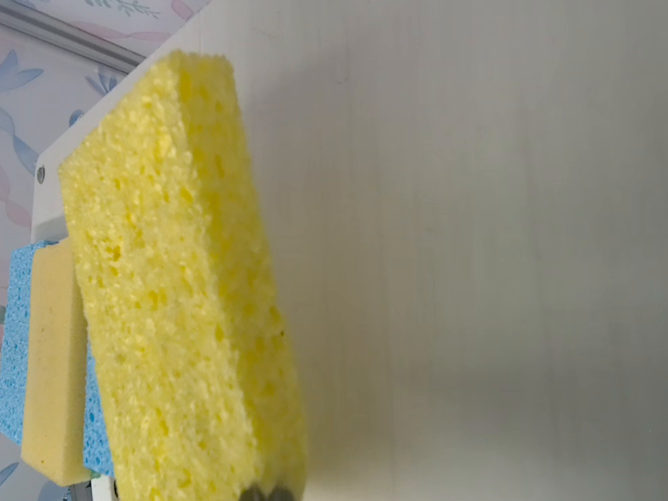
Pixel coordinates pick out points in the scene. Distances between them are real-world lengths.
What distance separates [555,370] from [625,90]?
5.1cm

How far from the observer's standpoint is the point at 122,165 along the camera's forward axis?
10.5 cm

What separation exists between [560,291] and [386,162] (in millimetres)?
52

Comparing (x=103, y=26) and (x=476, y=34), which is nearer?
(x=476, y=34)

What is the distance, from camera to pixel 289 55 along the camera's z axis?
158 millimetres

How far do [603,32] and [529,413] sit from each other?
0.235 ft

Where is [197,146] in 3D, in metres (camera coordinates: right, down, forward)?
(-0.028, -0.020, 0.091)

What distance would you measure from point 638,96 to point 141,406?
0.124m

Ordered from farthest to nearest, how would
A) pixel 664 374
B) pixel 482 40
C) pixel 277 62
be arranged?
pixel 277 62 → pixel 482 40 → pixel 664 374

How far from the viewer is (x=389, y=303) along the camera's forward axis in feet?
0.403

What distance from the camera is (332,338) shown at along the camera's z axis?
0.438 ft

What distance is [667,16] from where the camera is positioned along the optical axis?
0.302ft

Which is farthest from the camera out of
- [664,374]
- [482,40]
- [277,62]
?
[277,62]

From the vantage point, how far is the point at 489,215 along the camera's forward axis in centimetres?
10.9

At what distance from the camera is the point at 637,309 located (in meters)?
0.090

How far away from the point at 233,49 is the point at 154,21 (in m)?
0.575

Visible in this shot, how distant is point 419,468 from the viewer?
114 millimetres

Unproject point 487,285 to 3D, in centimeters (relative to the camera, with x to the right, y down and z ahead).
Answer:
(3.3, 0.7, 10.7)

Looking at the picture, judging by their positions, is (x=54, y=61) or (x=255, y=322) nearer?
(x=255, y=322)

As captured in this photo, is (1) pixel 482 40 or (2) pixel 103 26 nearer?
(1) pixel 482 40

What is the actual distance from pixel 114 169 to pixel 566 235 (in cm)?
10.1

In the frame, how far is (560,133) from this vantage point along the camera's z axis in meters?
0.101

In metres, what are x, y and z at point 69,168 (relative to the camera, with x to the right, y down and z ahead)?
(-0.076, -0.022, 0.124)
